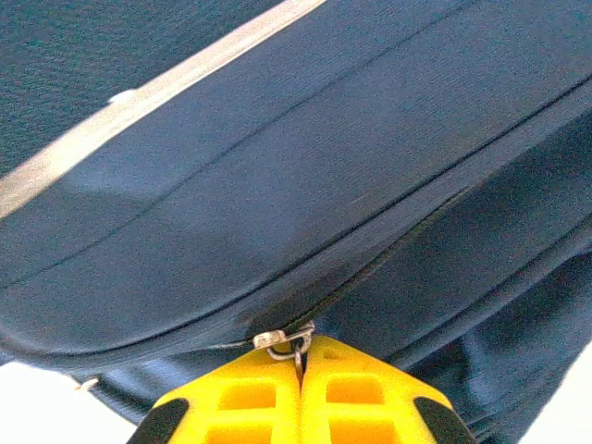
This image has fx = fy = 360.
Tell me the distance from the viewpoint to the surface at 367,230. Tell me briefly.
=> The depth at the surface at 367,230 is 8.0 cm.
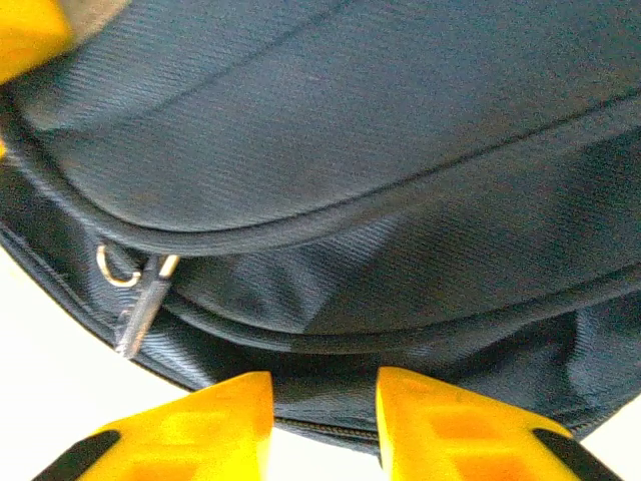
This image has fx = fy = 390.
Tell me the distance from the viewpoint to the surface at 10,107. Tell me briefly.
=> The depth at the surface at 10,107 is 7.5 cm.
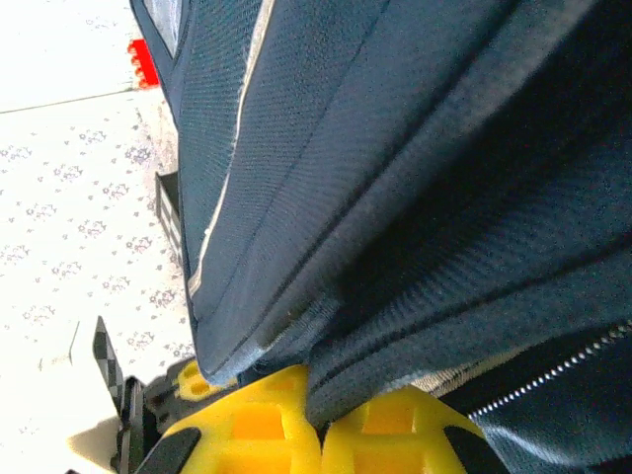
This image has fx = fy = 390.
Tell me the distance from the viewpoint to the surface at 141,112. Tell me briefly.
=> The depth at the surface at 141,112 is 74.3 cm.
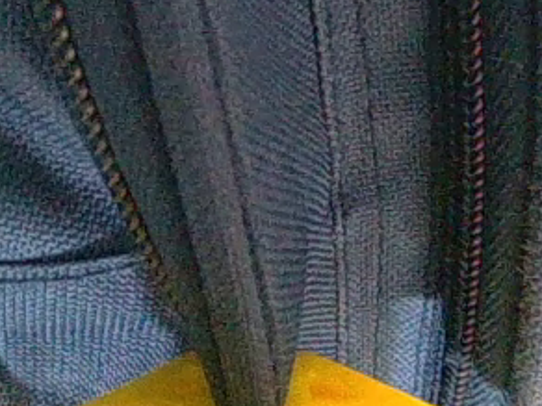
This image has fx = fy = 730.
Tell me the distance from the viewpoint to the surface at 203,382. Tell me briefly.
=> The depth at the surface at 203,382 is 8.3 cm.
